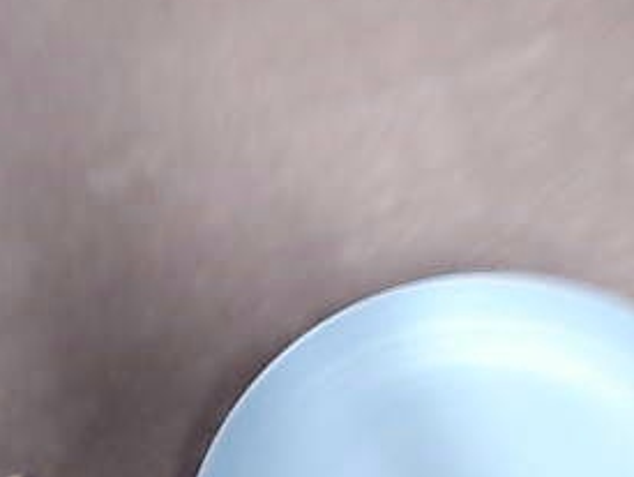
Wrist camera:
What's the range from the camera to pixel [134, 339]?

36.6 centimetres

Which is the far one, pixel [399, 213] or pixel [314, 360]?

pixel [399, 213]

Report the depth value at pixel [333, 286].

37.9 centimetres

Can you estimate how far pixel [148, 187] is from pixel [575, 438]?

18.1 centimetres

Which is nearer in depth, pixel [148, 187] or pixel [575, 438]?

pixel [575, 438]

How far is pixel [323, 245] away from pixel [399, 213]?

3.3 centimetres

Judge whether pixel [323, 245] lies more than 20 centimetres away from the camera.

yes

